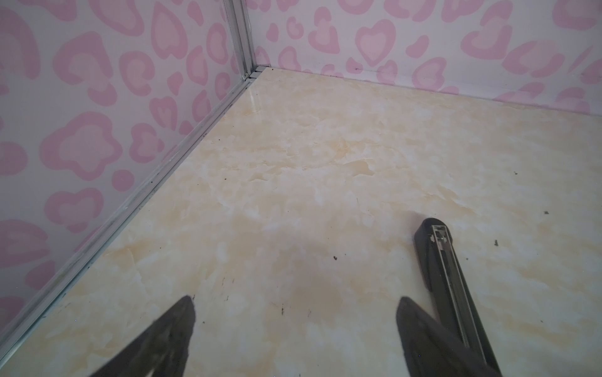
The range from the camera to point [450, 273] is 19.3 centimetres.
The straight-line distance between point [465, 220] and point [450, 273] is 9.0 centimetres.
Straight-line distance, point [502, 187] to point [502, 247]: 8.6 centimetres.
